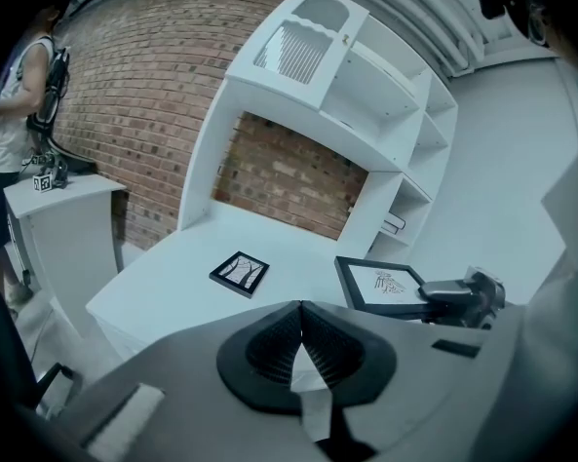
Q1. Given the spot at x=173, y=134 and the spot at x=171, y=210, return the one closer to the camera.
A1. The spot at x=173, y=134

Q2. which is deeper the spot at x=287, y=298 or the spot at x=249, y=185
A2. The spot at x=249, y=185

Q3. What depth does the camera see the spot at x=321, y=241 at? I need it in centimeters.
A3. Approximately 79.5 centimetres

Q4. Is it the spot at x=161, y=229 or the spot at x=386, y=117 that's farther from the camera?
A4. The spot at x=161, y=229

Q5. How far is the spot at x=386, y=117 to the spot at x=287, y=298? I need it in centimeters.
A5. Approximately 96.5 centimetres

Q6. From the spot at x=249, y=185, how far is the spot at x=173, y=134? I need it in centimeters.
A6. Approximately 49.6 centimetres

